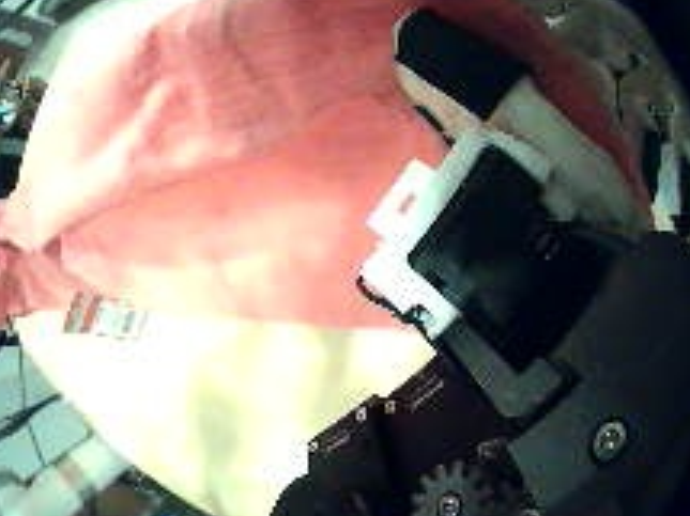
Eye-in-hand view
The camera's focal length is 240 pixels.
**Need depth of the spot at (200, 450) from the camera.**
~8.0 inches

**What's the depth of the spot at (171, 370) in this frame?**
~7.8 inches

**Any idea how far the spot at (287, 437) is from the spot at (171, 370)?**
~5.7 inches

**How far back from the lens is the spot at (258, 344)?**
~7.7 inches

**From the spot at (113, 347), how far is the spot at (258, 344)?**
~8.3 inches

**How far does the spot at (328, 363) lie from the point of view of this shot?**
~7.7 inches

**Need depth of the spot at (113, 347) from the camera.**
~7.8 inches

